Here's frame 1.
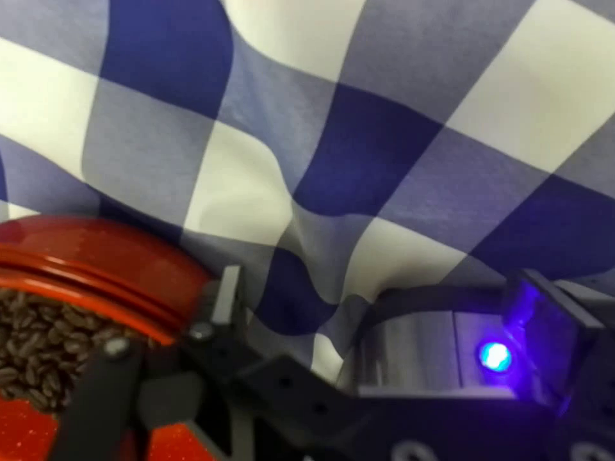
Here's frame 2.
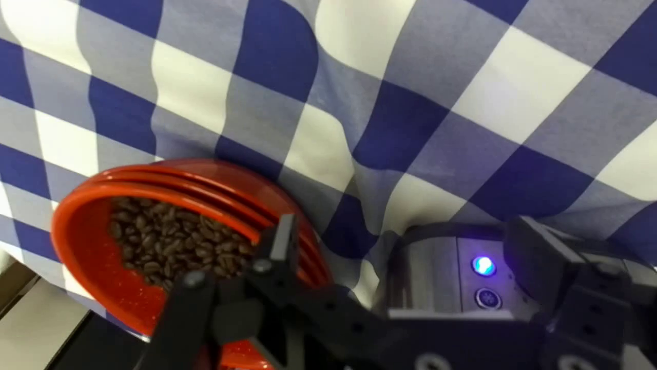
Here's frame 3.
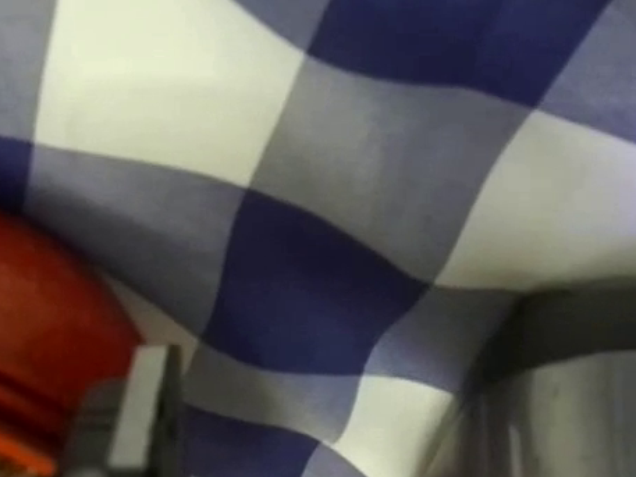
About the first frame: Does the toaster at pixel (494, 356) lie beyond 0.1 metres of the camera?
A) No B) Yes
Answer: B
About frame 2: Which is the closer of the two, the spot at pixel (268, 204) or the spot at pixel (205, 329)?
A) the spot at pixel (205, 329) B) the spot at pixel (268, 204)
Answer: A
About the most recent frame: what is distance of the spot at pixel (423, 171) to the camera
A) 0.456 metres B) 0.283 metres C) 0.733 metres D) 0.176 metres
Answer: D
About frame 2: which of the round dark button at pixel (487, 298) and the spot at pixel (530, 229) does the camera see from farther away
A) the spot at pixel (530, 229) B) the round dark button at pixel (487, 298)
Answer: B
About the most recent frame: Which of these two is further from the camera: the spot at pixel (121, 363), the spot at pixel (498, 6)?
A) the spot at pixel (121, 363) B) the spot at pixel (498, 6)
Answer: A
